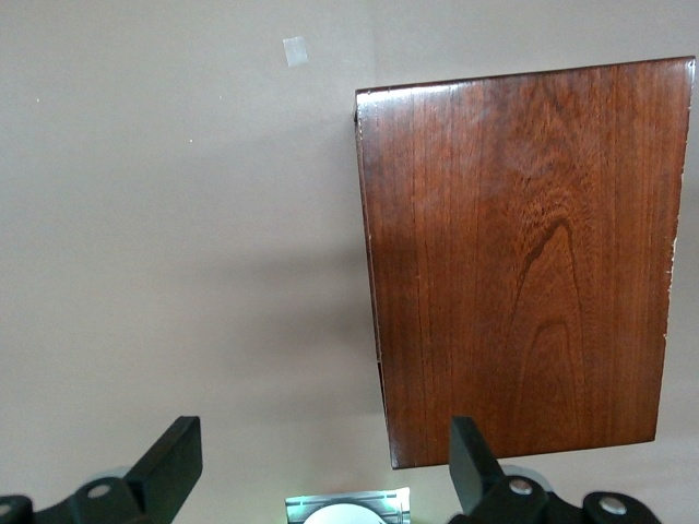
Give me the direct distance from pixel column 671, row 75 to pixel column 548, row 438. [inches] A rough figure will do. About 13 in apart.
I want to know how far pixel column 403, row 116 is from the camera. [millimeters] Estimated at 321 mm.
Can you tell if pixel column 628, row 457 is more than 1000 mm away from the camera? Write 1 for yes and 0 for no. 0
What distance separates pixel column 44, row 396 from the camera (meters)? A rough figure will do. 0.61 m from the camera.
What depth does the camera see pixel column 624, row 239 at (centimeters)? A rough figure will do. Approximately 35 cm.
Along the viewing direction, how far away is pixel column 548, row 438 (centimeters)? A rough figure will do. Maybe 40 cm.
